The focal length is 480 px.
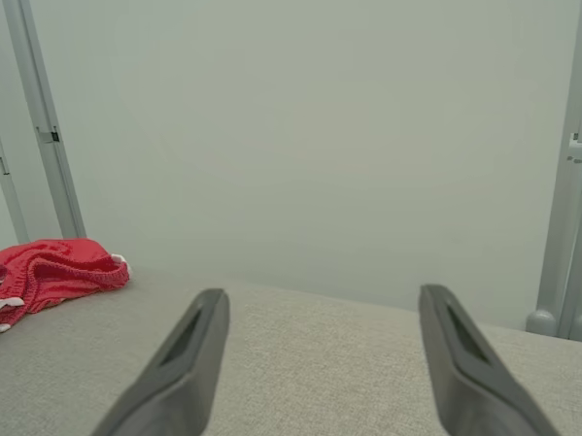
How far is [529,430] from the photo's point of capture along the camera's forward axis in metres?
0.068

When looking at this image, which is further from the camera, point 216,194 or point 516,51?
point 216,194

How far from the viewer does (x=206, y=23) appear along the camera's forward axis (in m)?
0.826

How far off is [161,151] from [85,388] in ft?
2.102

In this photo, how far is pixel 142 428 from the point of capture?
0.073 meters

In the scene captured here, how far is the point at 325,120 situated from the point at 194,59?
0.262 meters

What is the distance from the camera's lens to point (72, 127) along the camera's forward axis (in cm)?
104.4

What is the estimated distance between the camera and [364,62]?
722 mm

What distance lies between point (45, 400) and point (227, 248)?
0.591 meters

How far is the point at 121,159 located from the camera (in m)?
1.005

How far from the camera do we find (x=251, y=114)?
2.742 feet

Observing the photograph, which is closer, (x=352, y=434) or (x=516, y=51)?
(x=352, y=434)

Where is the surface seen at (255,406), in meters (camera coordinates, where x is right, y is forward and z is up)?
(-0.025, 0.334, -0.136)

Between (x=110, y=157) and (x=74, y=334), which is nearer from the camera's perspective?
(x=74, y=334)

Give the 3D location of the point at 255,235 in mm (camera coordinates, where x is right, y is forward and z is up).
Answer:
(-65, 905, -35)

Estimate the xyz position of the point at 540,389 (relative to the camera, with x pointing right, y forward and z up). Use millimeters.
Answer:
(184, 332, -126)

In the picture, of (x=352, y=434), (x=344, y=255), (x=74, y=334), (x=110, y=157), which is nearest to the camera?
(x=352, y=434)

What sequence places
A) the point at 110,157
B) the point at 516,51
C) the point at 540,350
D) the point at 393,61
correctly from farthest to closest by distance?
the point at 110,157 > the point at 393,61 > the point at 516,51 > the point at 540,350

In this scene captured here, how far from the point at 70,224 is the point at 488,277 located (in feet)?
3.008

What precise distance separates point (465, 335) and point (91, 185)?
109.0cm

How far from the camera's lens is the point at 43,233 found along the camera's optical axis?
1065 mm

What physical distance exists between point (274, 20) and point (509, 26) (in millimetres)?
343

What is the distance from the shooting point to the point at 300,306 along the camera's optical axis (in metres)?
0.494
